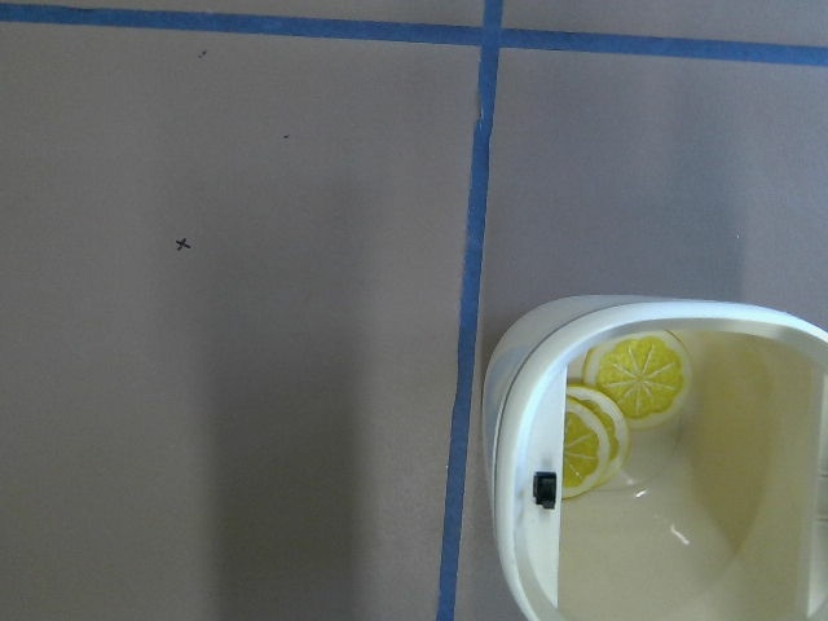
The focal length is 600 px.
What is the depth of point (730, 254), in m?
0.33
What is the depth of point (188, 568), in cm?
35.6
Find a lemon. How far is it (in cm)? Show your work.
Position in the image: (639, 369)
Endpoints: (614, 400), (675, 339)
Apparent size = sqrt((675 - 614)**2 + (400 - 339)**2) = 86 px
Actual size ~ 4.8 cm
Distance from the camera = focal length * actual size / apparent size = 600 * 4.8 / 86 = 33.5 cm
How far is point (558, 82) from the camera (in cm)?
32.8
